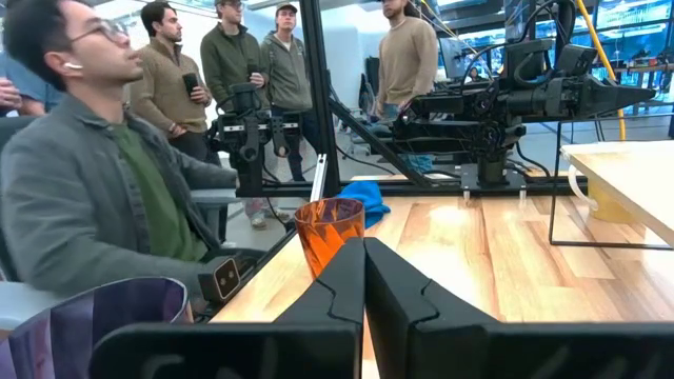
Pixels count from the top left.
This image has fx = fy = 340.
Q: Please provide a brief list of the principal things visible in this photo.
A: People, robot arms, cups, blue cloth, wooden table
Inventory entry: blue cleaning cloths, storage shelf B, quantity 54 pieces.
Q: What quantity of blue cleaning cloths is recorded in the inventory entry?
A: 54 pieces
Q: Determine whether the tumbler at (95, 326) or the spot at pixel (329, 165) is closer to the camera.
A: The tumbler at (95, 326)
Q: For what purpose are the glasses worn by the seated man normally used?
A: Improving eyesight
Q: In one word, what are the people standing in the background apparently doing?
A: Observing
